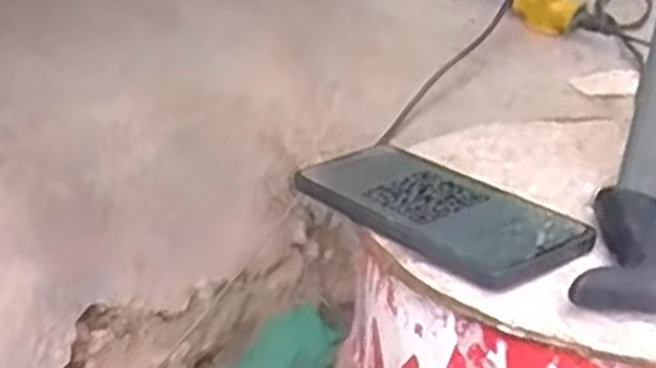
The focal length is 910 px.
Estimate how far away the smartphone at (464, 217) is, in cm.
50.4
